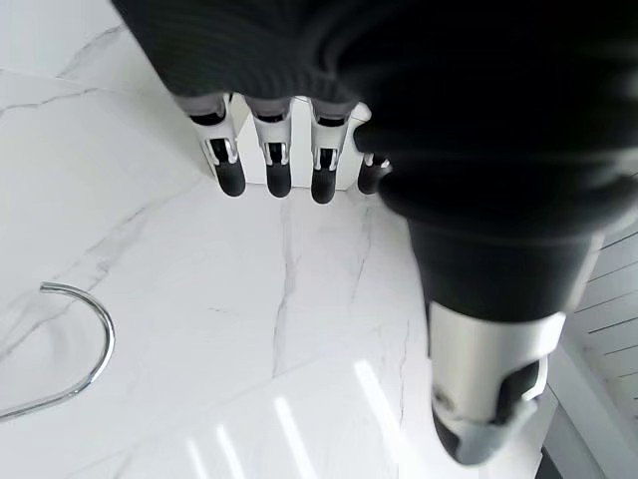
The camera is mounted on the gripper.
Which sits further from the lens, the spot at pixel x=189, y=62 or the spot at pixel x=277, y=381? Tell me briefly.
Answer:
The spot at pixel x=277, y=381 is further.
Which sits further from the lens, the spot at pixel x=226, y=129 or the spot at pixel x=440, y=462? Tell me briefly.
Answer:
The spot at pixel x=440, y=462 is further.
Which sits further from the lens, the spot at pixel x=376, y=423 or the spot at pixel x=457, y=435? Tell me briefly.
Answer:
The spot at pixel x=376, y=423 is further.
Depth to the spot at pixel x=445, y=291, please. Tell me briefly.
Answer:
Looks like 69 millimeters.
